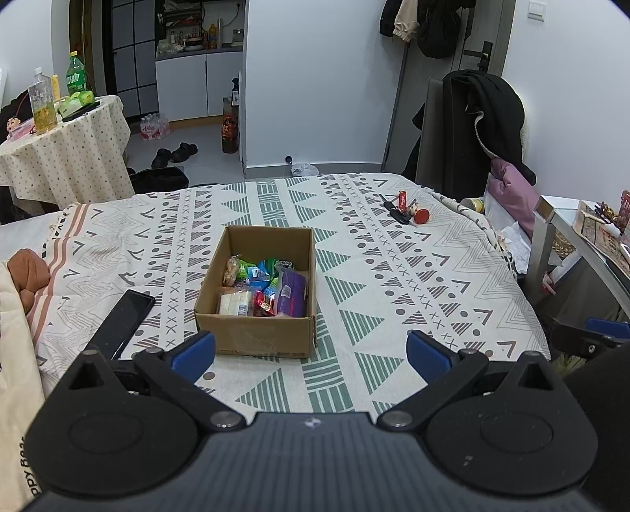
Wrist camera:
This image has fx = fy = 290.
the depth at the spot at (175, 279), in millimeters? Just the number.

527

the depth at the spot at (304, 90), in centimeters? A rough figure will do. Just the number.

148

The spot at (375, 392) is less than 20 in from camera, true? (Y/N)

Y.

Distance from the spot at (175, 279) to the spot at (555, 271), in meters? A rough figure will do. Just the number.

1.05

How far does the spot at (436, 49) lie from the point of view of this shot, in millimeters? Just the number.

1046

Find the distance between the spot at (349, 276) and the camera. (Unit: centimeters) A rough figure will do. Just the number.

57

